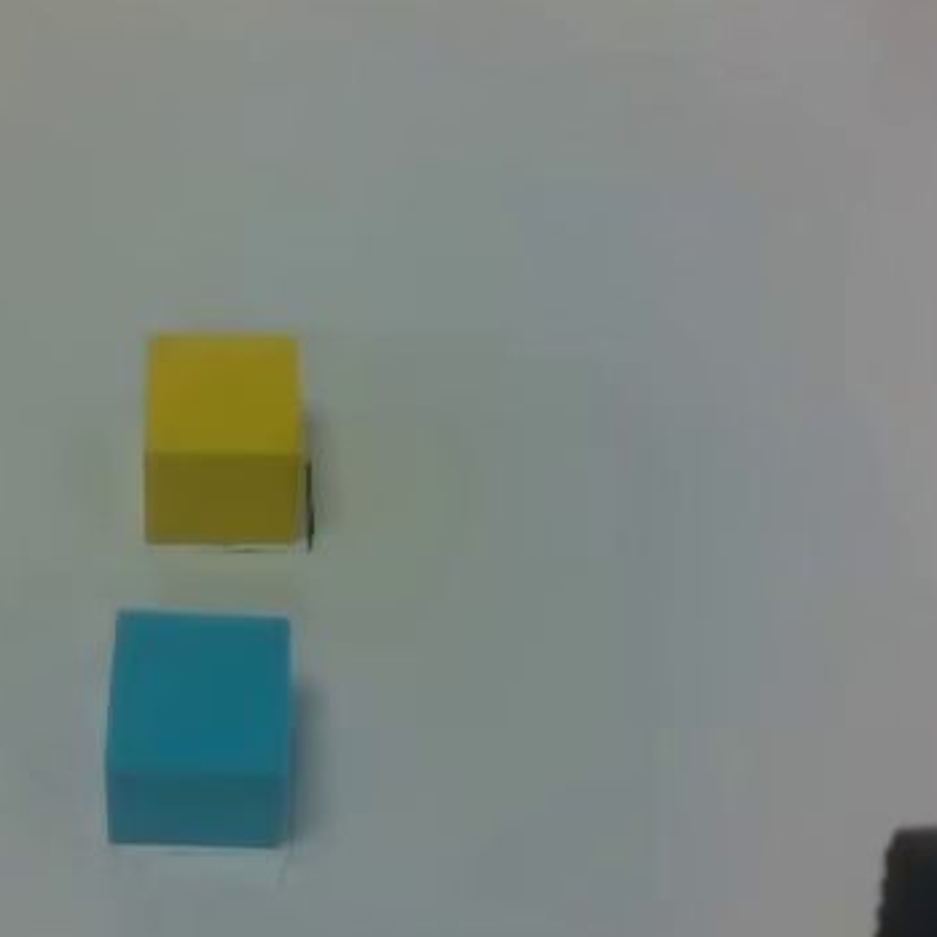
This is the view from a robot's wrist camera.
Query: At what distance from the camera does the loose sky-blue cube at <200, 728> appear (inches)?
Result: 11.8
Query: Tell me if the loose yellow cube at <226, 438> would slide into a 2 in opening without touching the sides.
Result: yes
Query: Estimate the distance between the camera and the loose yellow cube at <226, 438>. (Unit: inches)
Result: 13.4
